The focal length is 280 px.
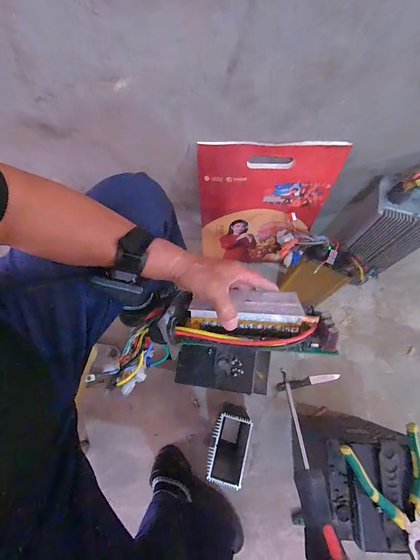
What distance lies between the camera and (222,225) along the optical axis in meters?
0.675

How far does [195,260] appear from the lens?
1.194 ft

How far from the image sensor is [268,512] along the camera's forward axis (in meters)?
0.667

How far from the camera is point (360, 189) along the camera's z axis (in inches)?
24.17

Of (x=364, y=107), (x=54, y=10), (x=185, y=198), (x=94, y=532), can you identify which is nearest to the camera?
(x=54, y=10)

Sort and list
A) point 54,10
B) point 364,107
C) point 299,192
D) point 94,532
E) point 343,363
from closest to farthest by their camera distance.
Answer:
point 54,10
point 94,532
point 364,107
point 299,192
point 343,363

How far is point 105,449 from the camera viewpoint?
720mm

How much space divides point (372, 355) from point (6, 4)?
971mm

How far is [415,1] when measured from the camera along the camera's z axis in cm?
29.8

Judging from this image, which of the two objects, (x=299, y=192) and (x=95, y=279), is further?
(x=299, y=192)

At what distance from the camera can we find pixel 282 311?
1.160 feet

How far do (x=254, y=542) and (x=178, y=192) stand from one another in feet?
2.737

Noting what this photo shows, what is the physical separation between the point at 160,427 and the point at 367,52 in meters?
0.861

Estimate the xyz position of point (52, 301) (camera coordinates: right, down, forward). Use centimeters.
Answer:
(-23.2, 3.2, 40.6)

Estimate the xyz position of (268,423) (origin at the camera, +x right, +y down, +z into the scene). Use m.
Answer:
(0.155, 0.378, 0.729)

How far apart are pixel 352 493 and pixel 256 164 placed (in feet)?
1.994

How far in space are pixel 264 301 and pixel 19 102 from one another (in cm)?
46.7

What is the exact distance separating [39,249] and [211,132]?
33.3 centimetres

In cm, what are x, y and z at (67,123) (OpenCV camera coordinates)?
(-23.6, -26.1, 45.8)

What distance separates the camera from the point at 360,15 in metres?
0.312

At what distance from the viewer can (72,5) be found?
30.9 cm

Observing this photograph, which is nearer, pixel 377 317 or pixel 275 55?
pixel 275 55

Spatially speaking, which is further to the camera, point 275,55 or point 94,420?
point 94,420
